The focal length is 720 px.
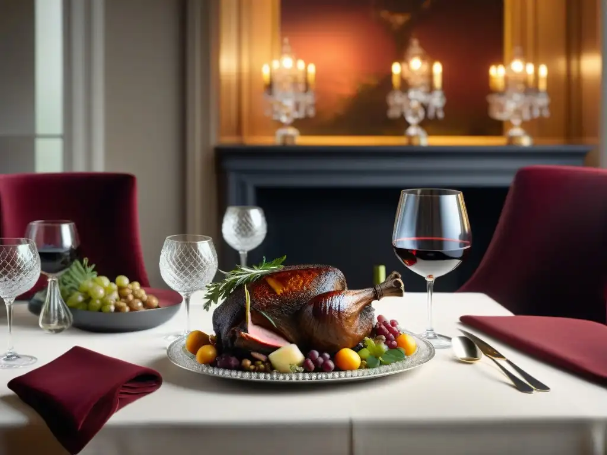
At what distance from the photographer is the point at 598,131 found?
11.4 ft

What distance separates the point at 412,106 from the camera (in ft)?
11.7

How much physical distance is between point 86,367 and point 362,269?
2927 millimetres

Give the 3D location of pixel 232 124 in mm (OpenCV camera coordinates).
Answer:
(-362, -524, 3643)

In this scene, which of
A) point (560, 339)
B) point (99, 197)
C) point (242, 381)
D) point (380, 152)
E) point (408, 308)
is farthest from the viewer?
point (380, 152)

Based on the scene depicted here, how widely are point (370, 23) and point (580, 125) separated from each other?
1.20m

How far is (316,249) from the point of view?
375 cm

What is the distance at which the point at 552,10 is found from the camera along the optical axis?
3695 millimetres

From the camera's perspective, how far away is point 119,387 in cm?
81

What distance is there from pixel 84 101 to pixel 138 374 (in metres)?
2.89

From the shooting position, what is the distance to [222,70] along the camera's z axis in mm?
3535

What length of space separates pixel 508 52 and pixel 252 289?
3.18m

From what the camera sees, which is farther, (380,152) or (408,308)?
(380,152)

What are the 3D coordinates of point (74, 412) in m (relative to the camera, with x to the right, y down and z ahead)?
(-0.24, 0.20, 0.77)

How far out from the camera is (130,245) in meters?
2.10

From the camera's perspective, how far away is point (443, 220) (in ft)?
3.41

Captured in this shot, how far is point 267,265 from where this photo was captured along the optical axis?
40.8 inches

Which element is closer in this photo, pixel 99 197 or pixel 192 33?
pixel 99 197

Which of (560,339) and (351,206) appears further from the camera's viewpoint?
(351,206)

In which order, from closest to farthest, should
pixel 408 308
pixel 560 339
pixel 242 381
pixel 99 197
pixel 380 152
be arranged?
1. pixel 242 381
2. pixel 560 339
3. pixel 408 308
4. pixel 99 197
5. pixel 380 152

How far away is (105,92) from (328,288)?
2852 millimetres

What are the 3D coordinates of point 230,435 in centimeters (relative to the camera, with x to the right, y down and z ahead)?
(-8, 22, 77)

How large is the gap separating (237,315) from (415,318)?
487 millimetres
